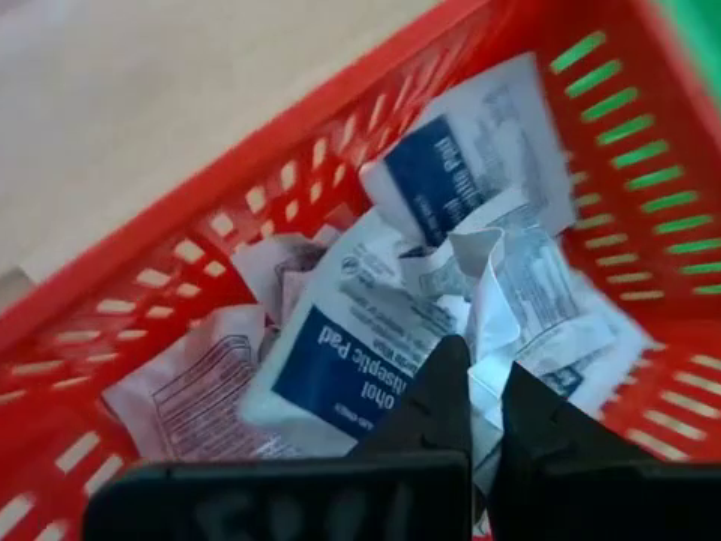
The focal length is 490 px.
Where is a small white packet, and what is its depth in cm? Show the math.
Pixel: (362, 331)
Edge pixels: (267, 430), (402, 282)
Apparent size = sqrt((402 - 267)**2 + (430 - 282)**2) = 200 px
Real size ~ 4.1 cm
Distance from the camera = focal length * real size / apparent size = 490 * 4.1 / 200 = 10.0 cm
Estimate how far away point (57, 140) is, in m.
0.110
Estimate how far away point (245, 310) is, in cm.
10.2
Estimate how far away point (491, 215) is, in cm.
12.0
